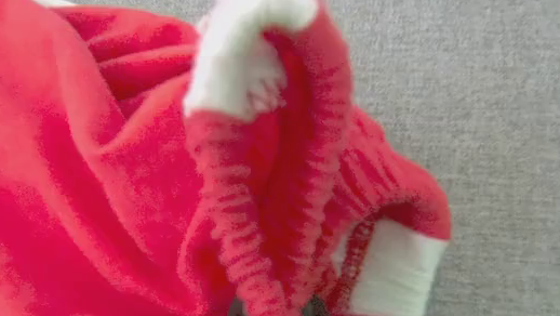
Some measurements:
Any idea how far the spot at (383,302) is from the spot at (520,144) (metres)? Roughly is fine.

0.06 m

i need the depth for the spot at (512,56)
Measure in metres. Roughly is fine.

0.15 m

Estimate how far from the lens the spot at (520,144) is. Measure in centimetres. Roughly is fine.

14 cm

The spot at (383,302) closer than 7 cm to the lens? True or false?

False

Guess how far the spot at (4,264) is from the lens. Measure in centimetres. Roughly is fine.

12 cm

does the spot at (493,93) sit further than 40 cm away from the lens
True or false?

False

